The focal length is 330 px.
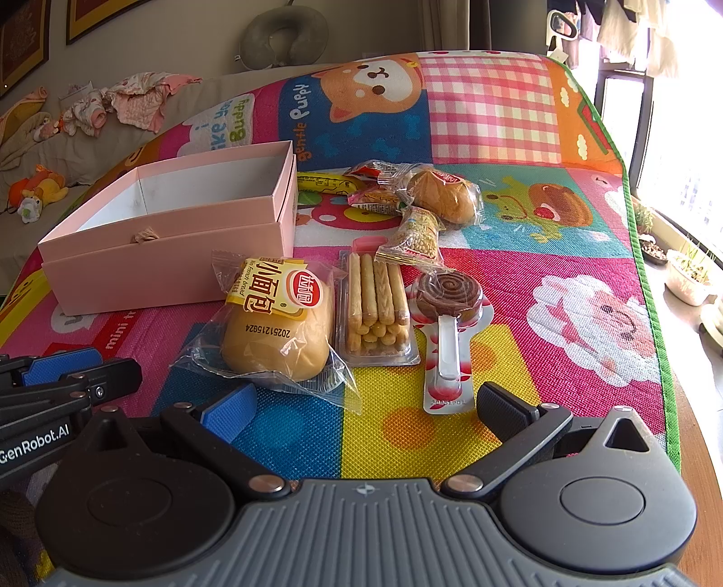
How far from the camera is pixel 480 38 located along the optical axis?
0.58 metres

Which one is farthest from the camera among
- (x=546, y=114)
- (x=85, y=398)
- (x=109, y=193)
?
(x=546, y=114)

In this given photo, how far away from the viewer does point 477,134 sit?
0.39m

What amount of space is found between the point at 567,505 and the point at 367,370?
0.13 m

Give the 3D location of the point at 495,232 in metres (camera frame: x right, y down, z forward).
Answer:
(0.125, -0.071, 0.304)

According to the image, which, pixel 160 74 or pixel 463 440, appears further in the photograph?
pixel 160 74

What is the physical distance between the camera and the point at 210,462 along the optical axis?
0.202ft

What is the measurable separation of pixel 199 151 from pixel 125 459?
0.48 meters

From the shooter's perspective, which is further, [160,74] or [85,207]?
[160,74]

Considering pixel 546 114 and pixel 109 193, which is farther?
pixel 546 114

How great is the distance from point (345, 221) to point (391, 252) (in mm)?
129

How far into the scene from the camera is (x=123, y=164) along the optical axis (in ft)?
1.39

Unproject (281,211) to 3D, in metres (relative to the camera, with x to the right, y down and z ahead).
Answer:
(-0.054, -0.061, 0.209)

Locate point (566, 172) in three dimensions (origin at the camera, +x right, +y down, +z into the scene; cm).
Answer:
(28.0, -18.6, 38.4)

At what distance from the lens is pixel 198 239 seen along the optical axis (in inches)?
7.23

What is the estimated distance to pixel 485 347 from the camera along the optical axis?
0.18 m

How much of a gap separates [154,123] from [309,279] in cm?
123.1

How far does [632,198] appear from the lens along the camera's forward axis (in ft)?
5.55

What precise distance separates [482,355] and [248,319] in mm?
124

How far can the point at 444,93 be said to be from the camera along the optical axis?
0.38 m

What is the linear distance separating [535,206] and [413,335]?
0.27 m

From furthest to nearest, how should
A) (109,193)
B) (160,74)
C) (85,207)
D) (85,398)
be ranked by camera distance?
(160,74), (109,193), (85,207), (85,398)

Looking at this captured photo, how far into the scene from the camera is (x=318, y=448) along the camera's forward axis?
0.441 feet
